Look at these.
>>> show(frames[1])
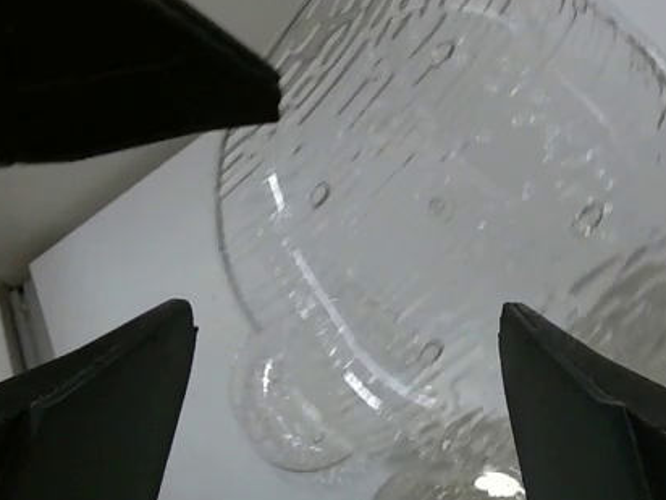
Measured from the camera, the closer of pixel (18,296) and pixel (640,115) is pixel (640,115).
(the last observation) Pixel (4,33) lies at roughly 170mm from the camera.
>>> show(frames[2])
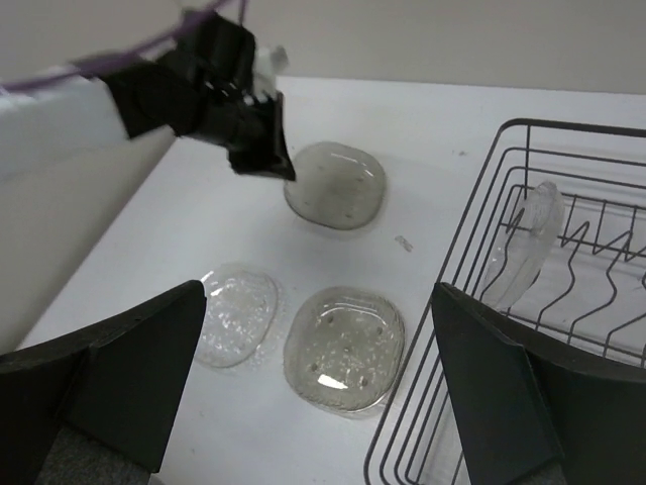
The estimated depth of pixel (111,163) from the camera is 736mm.
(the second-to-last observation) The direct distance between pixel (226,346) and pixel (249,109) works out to 375mm.
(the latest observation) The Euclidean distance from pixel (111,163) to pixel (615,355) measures 817mm.
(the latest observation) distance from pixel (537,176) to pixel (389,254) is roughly 222mm
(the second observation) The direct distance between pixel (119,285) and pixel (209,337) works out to 221mm.
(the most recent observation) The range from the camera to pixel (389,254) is 529mm.
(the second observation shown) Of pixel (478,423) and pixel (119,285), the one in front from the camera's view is pixel (478,423).
